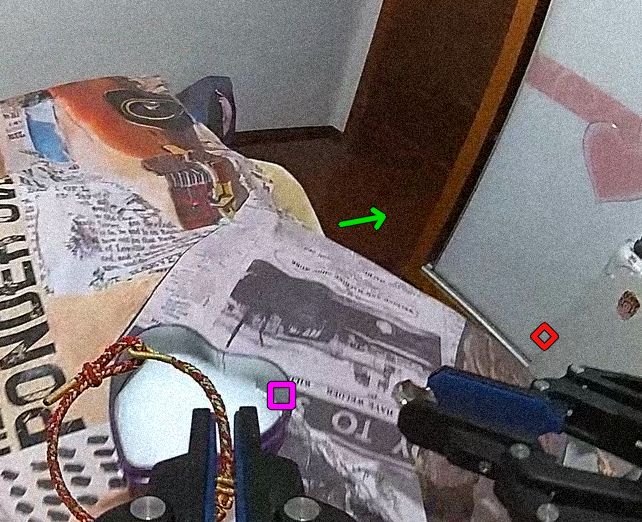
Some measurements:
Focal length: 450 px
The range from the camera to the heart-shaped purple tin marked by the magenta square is 9 inches.
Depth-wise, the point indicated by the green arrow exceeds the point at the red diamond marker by 30 inches.
